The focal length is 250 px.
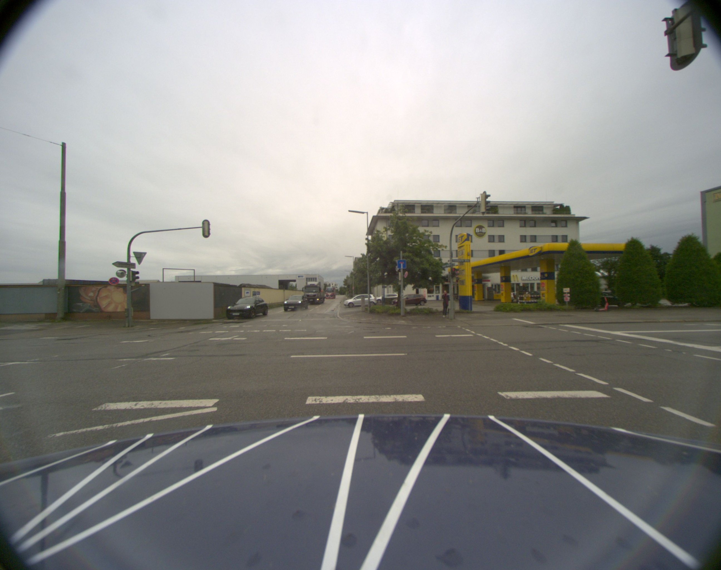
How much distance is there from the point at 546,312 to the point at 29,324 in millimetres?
33412

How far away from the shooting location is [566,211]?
47465mm

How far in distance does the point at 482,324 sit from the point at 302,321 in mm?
11292

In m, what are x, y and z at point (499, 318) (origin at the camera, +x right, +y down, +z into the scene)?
(8.62, 1.92, 15.88)

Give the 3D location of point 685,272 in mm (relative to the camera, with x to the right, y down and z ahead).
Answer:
(25676, -1186, 20091)

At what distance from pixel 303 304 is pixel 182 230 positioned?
14.2 meters

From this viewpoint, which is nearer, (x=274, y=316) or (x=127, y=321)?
(x=127, y=321)

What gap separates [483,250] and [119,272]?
48.0 meters

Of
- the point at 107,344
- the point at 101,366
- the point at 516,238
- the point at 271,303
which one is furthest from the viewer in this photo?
the point at 516,238

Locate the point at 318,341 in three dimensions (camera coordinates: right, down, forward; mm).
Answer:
(-1683, 2061, 9735)

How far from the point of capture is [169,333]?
42.4 feet

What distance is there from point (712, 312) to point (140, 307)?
125 feet

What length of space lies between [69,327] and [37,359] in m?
9.88

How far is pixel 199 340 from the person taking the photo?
1042 cm

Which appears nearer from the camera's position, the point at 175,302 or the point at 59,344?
the point at 59,344

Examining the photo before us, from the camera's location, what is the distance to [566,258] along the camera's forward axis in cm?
2004

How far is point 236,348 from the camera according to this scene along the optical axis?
339 inches

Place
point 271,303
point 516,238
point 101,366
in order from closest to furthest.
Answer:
point 101,366, point 271,303, point 516,238

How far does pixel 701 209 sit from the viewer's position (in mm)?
48841

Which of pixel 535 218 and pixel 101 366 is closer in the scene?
pixel 101 366

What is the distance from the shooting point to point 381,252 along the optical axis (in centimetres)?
1980

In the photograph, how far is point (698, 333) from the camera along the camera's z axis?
1033 centimetres

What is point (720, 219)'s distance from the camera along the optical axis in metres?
44.0
